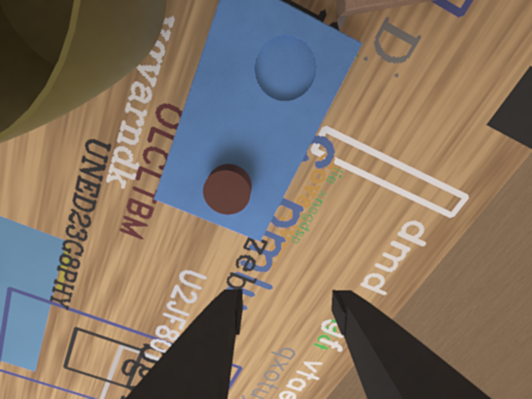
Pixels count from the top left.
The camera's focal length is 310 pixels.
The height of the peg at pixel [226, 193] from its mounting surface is 12 millimeters.
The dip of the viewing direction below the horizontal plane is 66 deg.
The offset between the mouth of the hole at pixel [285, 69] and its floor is 3 millimeters.
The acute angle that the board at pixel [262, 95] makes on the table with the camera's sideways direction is 66 deg.
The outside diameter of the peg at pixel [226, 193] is 26 millimeters.
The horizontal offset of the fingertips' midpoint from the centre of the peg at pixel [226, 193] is 38 millimeters.
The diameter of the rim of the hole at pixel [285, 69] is 31 millimeters.
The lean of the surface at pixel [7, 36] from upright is 13 deg.
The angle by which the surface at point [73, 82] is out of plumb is 3 deg.
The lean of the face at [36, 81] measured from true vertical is 12 deg.
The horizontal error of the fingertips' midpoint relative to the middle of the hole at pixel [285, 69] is 83 millimeters.
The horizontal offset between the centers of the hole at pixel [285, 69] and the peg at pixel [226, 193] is 70 millimeters.
